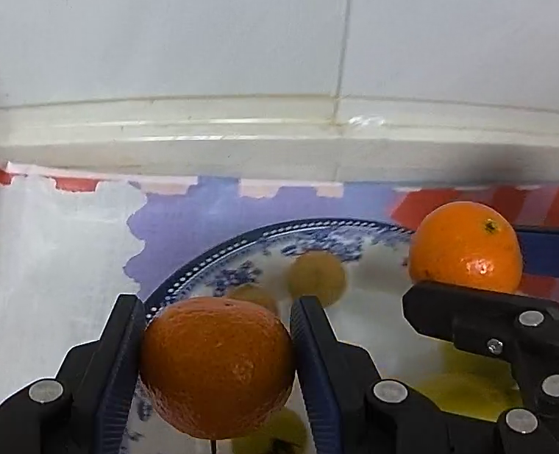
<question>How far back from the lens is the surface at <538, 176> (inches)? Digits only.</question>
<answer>11.5</answer>
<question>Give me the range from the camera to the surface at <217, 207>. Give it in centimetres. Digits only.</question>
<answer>25.1</answer>
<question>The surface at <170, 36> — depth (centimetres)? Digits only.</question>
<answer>21.7</answer>
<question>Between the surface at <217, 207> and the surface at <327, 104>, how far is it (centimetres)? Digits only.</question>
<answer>8.8</answer>
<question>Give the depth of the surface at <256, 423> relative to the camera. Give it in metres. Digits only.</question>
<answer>0.101</answer>
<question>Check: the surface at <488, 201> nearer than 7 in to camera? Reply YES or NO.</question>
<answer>NO.</answer>
